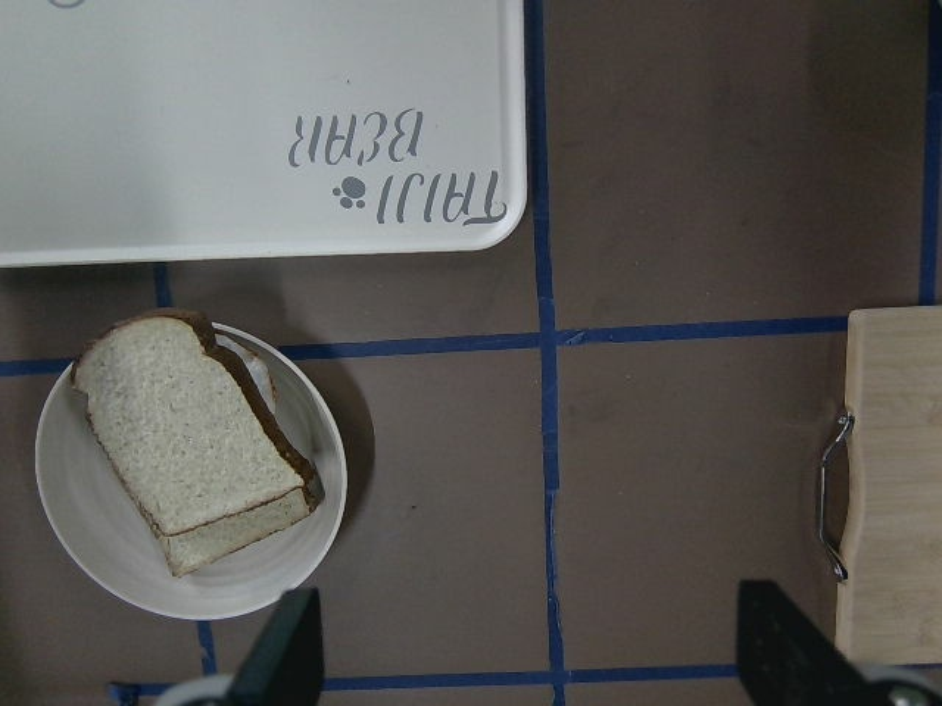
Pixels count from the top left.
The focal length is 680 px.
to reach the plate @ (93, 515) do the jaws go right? no
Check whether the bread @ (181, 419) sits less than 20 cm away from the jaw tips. no
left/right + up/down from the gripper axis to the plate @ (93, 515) left 26.8 cm; down 7.8 cm
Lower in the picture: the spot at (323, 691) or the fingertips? the spot at (323, 691)
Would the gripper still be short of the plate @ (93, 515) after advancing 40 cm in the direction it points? no
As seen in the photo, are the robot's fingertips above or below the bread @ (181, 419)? below
